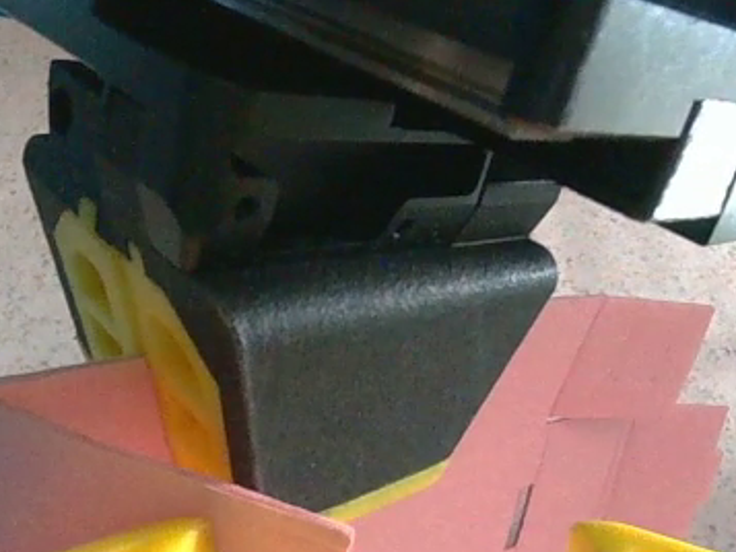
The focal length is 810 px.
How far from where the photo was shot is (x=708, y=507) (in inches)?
13.38

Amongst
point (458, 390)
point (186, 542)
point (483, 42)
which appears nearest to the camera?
point (483, 42)

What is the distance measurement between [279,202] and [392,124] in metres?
0.015

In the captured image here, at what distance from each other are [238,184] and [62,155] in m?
0.040

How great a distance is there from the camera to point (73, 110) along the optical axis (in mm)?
102

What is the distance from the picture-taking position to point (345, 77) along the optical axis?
0.082m

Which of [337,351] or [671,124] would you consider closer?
[671,124]

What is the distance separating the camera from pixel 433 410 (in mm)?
112

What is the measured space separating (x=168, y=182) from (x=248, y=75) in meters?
0.013

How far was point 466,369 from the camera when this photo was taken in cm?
11.3

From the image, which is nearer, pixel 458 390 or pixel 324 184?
pixel 324 184

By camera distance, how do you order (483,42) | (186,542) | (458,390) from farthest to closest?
(458,390), (186,542), (483,42)

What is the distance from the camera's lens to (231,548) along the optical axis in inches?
3.53

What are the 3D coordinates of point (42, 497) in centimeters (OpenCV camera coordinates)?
(-3.8, 2.6, 9.4)

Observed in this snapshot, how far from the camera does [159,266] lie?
0.283 ft

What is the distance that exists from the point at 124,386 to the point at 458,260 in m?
0.046

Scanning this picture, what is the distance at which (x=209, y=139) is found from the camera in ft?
0.242

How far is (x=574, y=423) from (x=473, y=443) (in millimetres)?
38

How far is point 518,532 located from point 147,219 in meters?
0.163

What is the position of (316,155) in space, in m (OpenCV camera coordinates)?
(-0.005, -0.012, 0.083)

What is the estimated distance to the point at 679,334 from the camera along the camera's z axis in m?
0.213

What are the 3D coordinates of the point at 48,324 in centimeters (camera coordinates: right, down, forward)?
(-14.6, 2.2, 36.7)

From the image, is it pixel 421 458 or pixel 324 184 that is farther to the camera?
pixel 421 458
